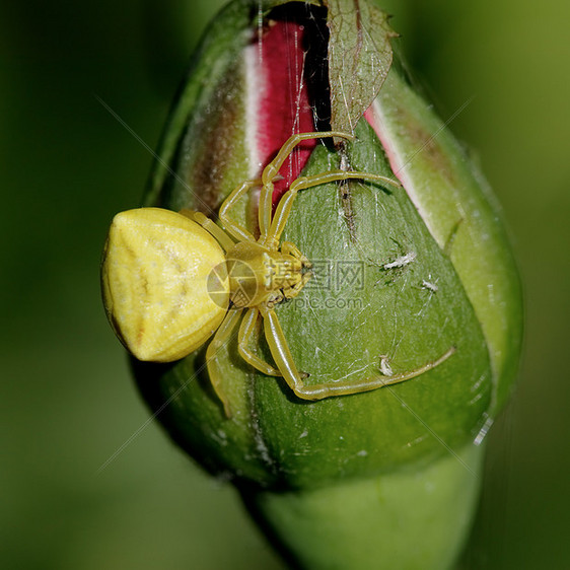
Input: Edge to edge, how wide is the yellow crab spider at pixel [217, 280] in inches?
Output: 0.5 inches
